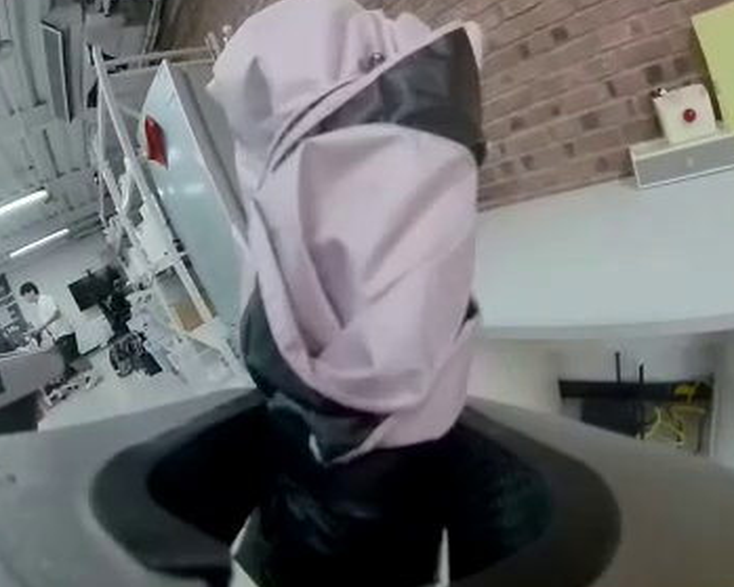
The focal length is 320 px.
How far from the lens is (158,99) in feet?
2.314

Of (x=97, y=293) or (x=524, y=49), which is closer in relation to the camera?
(x=524, y=49)

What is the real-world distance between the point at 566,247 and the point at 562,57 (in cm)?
51.3

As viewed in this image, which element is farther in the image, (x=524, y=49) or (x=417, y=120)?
(x=524, y=49)

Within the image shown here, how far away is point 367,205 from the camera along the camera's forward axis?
6.4 centimetres

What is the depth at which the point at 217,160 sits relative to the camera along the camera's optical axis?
2.445 feet

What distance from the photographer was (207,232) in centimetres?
90.0

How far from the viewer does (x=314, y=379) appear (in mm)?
68

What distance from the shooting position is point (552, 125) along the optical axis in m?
0.705

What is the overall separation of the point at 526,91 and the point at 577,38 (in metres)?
0.190

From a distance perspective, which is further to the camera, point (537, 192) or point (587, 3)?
point (537, 192)

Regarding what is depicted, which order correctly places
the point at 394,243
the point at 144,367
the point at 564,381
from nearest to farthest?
the point at 394,243 → the point at 564,381 → the point at 144,367

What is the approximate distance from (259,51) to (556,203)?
33.98 inches

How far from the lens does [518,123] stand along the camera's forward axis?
0.754m

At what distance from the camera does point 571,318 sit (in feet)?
1.240

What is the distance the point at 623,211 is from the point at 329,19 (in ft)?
2.303

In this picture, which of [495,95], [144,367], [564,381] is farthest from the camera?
[144,367]

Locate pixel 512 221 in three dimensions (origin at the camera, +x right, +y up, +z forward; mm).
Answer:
(375, 174, 768)

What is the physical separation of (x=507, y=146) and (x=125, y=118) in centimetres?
145.5

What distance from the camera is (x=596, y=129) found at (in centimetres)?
64.5

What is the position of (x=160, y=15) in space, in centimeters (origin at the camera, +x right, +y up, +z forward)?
(-133.0, 172.3, 131.6)

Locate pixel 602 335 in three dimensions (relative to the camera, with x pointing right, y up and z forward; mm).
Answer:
(285, -60, 346)

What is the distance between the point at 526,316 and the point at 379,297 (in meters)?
0.424
